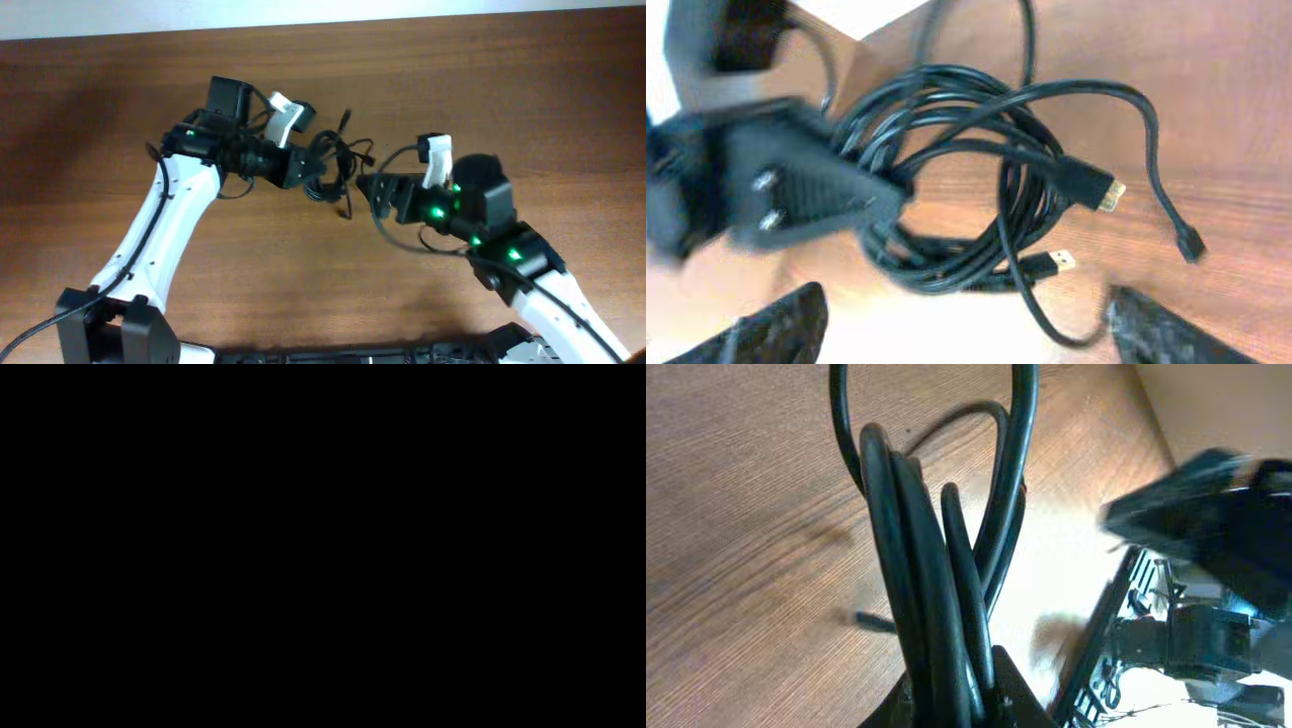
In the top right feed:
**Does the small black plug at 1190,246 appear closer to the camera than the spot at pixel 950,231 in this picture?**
Yes.

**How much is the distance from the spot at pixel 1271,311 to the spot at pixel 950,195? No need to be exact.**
I'd say 34cm.

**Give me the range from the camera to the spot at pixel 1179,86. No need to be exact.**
The depth is 29cm.

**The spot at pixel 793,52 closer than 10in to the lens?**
No.

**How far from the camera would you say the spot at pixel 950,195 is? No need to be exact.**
Roughly 47cm.

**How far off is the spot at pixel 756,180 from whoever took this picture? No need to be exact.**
Maybe 15cm.

